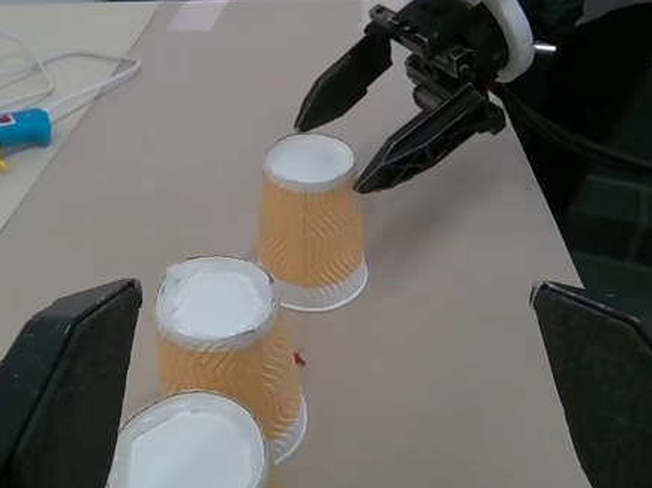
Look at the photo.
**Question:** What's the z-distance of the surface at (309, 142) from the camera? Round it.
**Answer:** 13 in

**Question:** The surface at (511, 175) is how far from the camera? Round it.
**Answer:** 18 in

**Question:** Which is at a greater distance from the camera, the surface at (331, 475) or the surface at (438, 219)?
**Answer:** the surface at (438, 219)

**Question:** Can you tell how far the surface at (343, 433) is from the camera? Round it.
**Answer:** 11 in

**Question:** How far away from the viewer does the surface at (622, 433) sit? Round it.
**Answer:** 3 in

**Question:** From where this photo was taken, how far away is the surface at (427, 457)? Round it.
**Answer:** 11 in

